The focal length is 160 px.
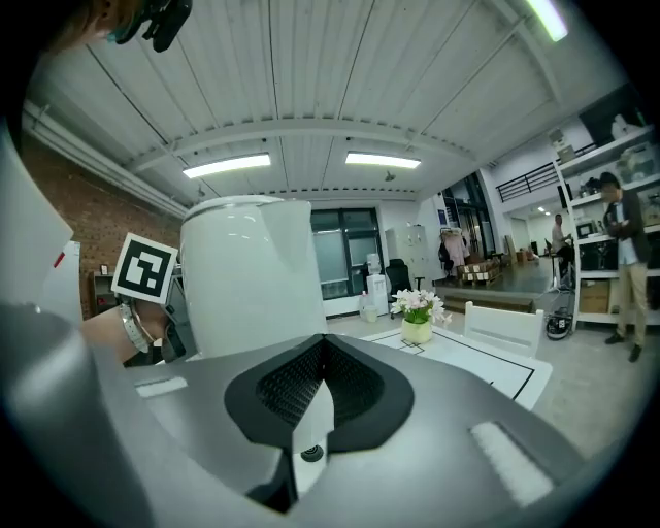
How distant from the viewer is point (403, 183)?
3250 mm

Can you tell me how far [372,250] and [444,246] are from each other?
2054mm

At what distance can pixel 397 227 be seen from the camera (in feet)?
10.537

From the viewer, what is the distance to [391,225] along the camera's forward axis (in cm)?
368.2

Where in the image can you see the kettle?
(248,273)

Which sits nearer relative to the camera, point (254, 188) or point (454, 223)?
point (254, 188)

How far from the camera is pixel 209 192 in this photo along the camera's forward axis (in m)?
2.537

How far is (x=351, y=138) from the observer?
6.137 feet

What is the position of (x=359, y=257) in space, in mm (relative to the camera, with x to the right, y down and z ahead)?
(749, -85, 3763)

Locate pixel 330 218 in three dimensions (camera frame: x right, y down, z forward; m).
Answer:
(0.045, -1.054, 3.773)

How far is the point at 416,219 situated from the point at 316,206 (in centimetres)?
267.3

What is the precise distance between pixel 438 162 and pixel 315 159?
2.374m

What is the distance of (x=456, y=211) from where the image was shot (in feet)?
13.769

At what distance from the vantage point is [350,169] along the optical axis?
266.0cm

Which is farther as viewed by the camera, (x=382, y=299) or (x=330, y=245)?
(x=330, y=245)

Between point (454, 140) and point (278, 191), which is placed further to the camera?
point (278, 191)

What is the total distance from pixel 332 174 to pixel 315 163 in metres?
0.517

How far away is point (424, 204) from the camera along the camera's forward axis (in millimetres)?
3928
